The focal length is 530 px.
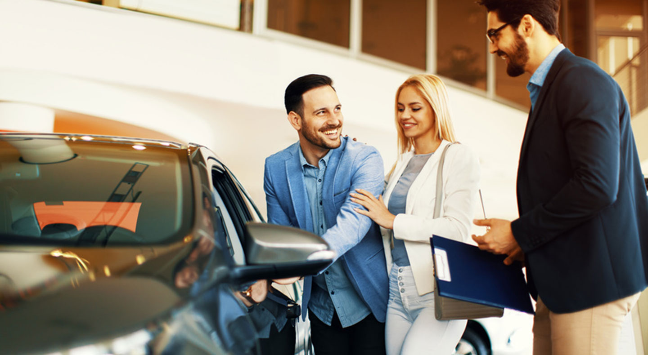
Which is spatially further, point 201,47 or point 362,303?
point 201,47

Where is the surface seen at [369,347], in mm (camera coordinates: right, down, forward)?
(182, 678, 2113)

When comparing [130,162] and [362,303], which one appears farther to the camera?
[362,303]

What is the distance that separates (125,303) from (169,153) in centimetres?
79

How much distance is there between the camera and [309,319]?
2254 millimetres

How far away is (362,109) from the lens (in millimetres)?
7707

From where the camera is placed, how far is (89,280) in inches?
38.4

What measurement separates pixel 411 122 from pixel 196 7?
5256mm

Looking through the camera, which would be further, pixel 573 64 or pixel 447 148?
pixel 447 148

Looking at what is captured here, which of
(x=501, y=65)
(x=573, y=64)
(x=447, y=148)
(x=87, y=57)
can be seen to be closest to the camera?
(x=573, y=64)

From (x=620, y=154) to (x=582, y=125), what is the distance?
0.17 meters

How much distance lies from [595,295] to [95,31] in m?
6.00

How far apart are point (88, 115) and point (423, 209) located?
17.4ft

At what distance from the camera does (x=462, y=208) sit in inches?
75.0

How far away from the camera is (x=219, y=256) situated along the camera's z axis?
1.18 m

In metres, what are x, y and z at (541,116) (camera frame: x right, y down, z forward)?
(0.63, -0.18, 1.53)

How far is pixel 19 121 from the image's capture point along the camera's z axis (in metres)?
5.74

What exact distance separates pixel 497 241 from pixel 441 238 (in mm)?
191

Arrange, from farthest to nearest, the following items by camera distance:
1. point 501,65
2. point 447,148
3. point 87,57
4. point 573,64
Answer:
point 501,65
point 87,57
point 447,148
point 573,64

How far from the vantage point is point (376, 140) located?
843cm

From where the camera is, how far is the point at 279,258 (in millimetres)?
1236

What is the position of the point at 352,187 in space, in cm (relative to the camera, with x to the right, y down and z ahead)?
(12, 4, 214)

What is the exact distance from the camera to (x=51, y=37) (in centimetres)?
581
